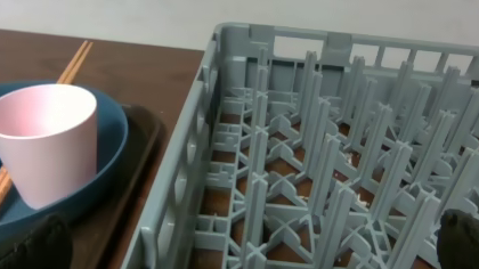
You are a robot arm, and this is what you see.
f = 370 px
Operator: how far ahead along the gripper direction is the pink cup at x=40, y=121
[A] 201 mm
[B] 46 mm
[C] 96 mm
Robot: [A] 201 mm
Operator: Determine if the pink cup at x=40, y=121 is positioned left of the end effector.
[A] No
[B] Yes
Robot: [B] Yes
